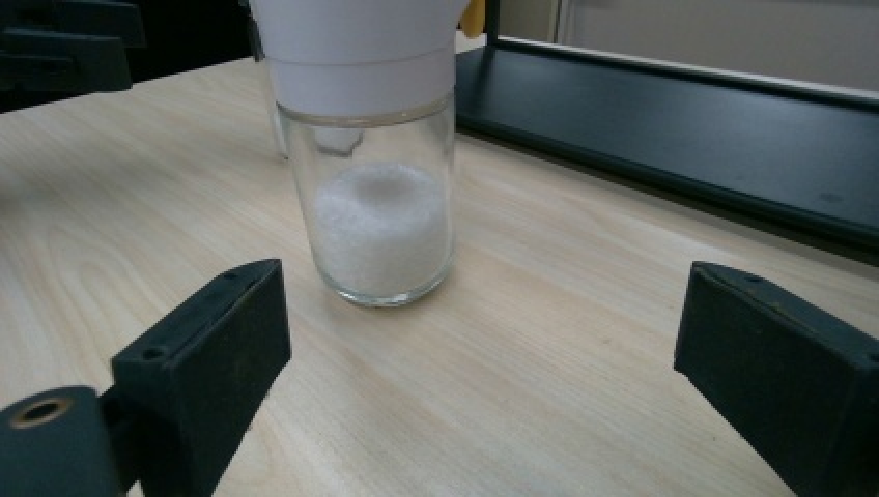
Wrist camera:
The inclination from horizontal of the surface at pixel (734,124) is 1 deg.
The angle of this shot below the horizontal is 37 deg.
